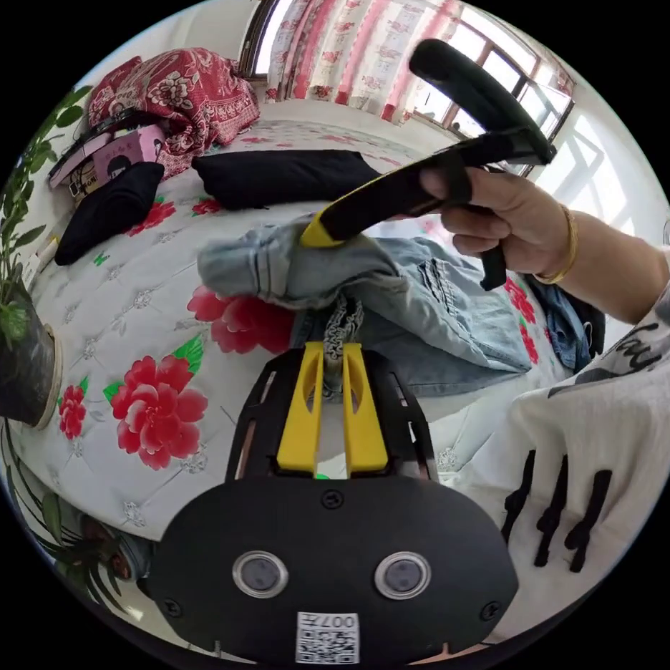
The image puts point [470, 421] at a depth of 9 inches.
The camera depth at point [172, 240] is 10 inches.
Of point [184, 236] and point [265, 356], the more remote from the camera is point [184, 236].
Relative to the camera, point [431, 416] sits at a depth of 9 inches.
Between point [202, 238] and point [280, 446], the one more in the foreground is point [280, 446].
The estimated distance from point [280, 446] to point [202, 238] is 14 inches.
